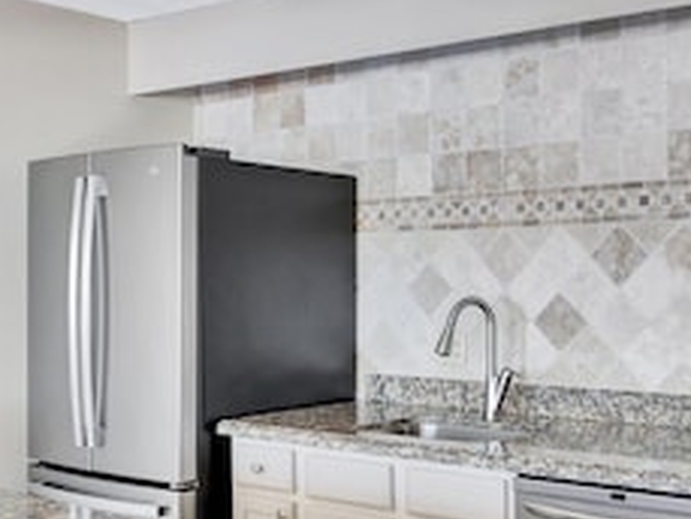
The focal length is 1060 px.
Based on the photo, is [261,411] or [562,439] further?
[261,411]

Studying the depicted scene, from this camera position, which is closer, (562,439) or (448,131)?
(562,439)

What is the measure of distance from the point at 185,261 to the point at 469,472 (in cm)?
117

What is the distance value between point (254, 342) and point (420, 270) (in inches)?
26.4

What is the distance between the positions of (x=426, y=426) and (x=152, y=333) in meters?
0.95

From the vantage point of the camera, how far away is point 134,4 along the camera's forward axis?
13.7 ft

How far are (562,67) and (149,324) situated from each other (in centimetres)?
158

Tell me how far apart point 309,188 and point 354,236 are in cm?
31

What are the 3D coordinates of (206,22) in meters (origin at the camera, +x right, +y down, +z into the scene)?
(-0.53, -0.92, 4.21)

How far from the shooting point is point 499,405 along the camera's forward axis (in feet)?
11.3

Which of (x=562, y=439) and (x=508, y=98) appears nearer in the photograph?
(x=562, y=439)

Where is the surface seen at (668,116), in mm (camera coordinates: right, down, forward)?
(993, -439, 3207)

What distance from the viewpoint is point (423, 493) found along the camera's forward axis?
296 centimetres

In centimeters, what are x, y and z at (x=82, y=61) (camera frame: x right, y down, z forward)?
(-103, -78, 433)

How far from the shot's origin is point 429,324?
3.83 metres

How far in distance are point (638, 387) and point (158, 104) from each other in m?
2.45

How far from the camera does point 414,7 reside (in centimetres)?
356

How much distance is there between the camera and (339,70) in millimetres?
4129

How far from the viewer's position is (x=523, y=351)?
139 inches

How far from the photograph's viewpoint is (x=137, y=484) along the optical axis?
3518 mm

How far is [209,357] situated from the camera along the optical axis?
3.46 m
